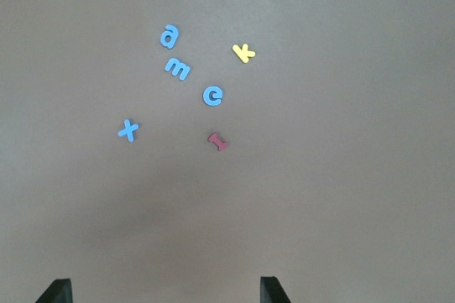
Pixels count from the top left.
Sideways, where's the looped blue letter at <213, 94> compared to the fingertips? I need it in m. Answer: 0.056 m to the right.
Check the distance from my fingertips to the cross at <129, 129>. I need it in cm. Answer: Roughly 41.4 cm.
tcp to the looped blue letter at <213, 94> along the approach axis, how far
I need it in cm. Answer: Roughly 38.7 cm.
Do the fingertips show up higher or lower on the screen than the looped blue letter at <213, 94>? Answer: Lower.
